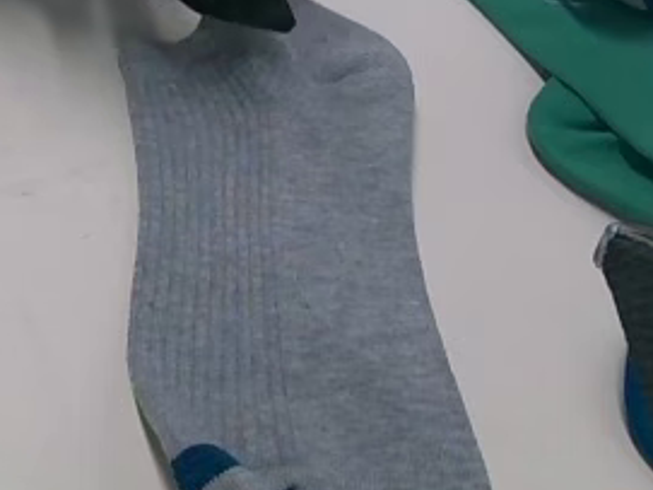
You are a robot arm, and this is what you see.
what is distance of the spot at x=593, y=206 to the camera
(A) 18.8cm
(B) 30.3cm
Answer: (B) 30.3cm
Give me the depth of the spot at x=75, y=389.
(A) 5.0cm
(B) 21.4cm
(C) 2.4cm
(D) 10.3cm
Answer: (B) 21.4cm
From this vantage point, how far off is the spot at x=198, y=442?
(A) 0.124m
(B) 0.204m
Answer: (B) 0.204m
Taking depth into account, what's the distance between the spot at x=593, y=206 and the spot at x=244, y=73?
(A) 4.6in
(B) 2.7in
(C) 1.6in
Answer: (A) 4.6in
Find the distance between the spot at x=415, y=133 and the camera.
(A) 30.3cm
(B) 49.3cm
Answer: (A) 30.3cm
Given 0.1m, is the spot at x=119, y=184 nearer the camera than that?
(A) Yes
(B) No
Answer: (B) No
